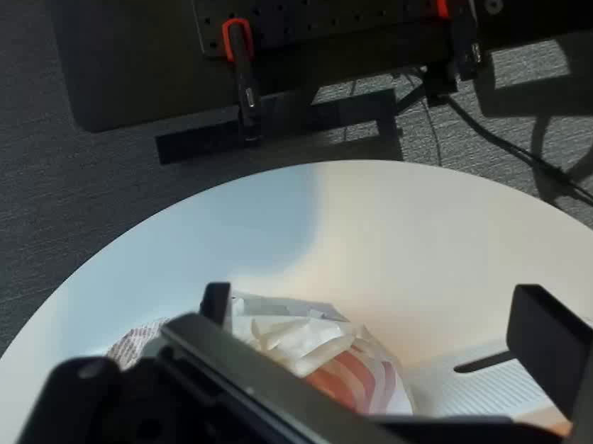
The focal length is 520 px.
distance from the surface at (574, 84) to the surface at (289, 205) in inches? 48.4in
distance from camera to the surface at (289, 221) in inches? 23.9in
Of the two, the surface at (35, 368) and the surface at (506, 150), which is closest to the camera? the surface at (35, 368)
